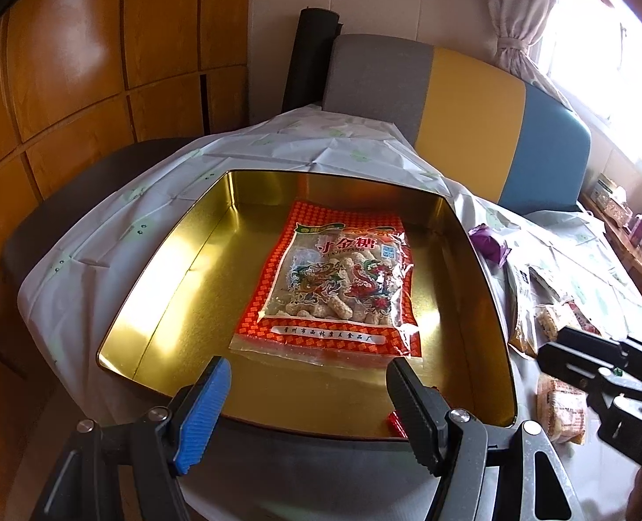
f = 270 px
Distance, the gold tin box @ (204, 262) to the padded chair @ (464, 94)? It's about 990 mm.
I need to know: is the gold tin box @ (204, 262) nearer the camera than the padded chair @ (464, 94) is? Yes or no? Yes
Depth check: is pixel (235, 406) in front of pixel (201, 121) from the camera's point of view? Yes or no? Yes
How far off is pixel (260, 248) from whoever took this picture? I'd say 281 mm.
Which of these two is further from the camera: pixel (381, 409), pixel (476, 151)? It would be pixel (476, 151).
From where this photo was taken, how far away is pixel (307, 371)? That's 184 mm.
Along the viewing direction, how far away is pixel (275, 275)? The depth is 246 mm.
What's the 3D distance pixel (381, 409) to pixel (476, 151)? 976 mm or so.
